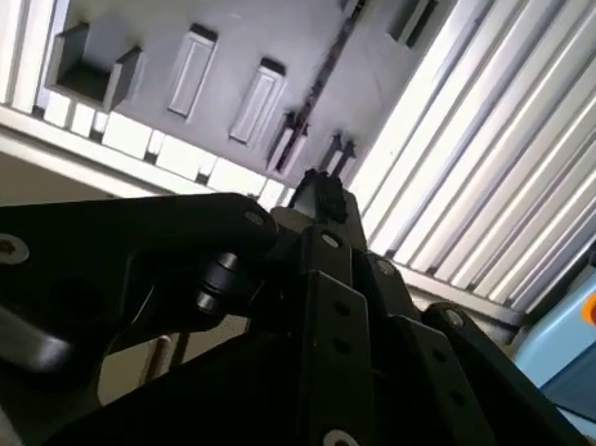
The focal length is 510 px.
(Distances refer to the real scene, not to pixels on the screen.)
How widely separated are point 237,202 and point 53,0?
275 millimetres

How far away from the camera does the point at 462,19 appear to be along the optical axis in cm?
31.8

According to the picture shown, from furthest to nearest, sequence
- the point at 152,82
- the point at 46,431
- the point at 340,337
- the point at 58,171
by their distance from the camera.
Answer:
the point at 58,171 > the point at 152,82 > the point at 340,337 > the point at 46,431

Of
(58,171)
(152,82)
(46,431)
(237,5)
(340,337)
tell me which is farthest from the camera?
(58,171)

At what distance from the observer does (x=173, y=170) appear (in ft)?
1.221

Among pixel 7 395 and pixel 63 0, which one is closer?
pixel 7 395

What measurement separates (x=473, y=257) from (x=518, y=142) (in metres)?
0.101

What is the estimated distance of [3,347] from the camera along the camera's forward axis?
67mm

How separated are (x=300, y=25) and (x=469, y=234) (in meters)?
0.205

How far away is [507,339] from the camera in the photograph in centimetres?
45.7

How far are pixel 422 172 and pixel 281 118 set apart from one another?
112 millimetres

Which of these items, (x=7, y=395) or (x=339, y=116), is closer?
(x=7, y=395)

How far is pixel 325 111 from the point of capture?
1.116ft

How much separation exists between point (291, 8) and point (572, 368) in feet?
1.190

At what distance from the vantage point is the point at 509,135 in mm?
356

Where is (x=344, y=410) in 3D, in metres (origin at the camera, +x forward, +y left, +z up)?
(0.069, -0.006, -0.025)

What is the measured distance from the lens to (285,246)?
4.50 inches

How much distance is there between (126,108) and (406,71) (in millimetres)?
185

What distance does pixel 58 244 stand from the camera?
0.257ft

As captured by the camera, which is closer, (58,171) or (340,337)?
(340,337)

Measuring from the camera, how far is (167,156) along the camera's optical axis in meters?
0.365

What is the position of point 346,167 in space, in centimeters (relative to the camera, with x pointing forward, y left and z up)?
(34.2, -3.3, 3.7)

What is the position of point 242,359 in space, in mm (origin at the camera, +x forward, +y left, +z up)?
(80, 9, -22)
